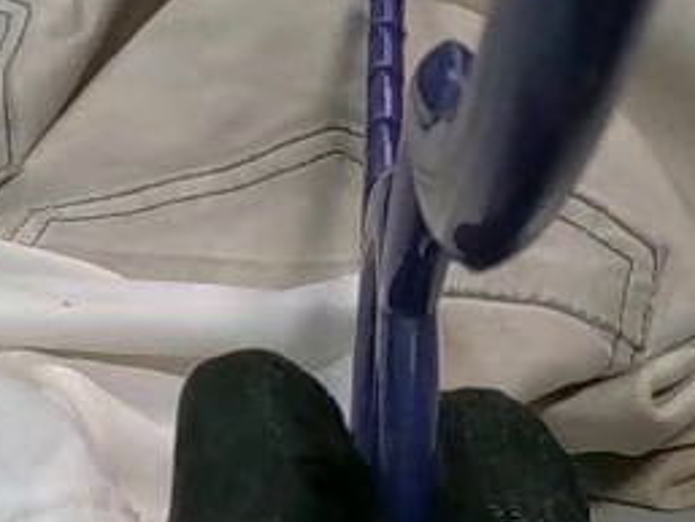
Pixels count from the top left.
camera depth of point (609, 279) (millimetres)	216
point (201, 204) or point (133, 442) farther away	point (201, 204)
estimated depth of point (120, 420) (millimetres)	170
